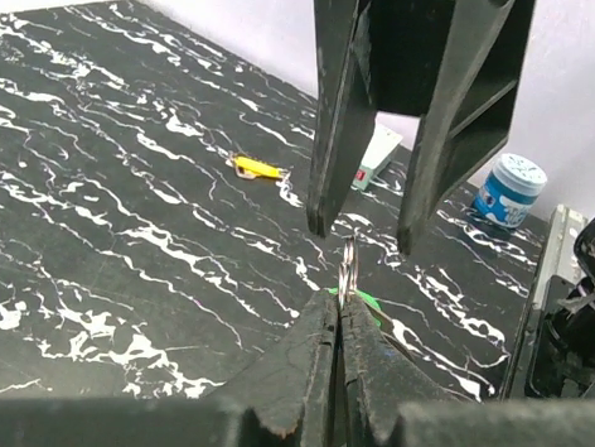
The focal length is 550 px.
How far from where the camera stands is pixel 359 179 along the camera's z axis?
24.46 inches

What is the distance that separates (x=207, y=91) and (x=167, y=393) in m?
0.44

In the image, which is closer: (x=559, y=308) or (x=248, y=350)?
(x=248, y=350)

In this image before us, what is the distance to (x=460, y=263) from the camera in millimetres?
568

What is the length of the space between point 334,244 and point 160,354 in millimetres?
211

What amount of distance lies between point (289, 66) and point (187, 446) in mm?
826

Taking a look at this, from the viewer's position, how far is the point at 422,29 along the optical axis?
0.19m

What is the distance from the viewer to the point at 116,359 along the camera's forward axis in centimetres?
36.4

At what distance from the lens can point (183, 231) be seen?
1.578 feet

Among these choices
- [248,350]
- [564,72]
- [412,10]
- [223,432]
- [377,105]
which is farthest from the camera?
[564,72]

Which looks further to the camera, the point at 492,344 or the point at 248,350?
the point at 492,344

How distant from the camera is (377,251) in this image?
21.31 inches

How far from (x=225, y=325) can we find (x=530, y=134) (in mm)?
513

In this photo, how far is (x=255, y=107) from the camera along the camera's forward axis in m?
0.71

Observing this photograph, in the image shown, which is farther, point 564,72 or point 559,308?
point 564,72

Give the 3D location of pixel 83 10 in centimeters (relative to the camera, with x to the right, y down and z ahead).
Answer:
(-29.1, -29.1, 78.2)

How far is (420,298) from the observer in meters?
0.50

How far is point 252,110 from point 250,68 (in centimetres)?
13.1

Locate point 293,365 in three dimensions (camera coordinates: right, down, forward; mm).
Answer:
(-1, 24, 91)

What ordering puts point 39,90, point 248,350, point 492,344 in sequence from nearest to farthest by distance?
point 248,350
point 492,344
point 39,90

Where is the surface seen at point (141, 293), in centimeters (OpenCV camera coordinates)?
(-11.4, 5.2, 41.3)

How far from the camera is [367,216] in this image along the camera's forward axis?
0.59 meters

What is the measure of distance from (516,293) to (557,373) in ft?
0.36
